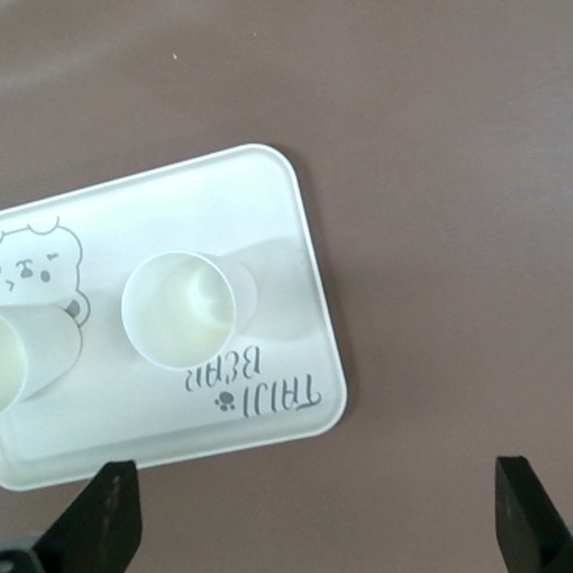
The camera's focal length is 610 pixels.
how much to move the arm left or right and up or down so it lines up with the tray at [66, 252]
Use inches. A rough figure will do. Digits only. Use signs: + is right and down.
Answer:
(-9, -1)
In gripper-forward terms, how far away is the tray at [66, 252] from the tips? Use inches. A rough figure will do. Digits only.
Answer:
13
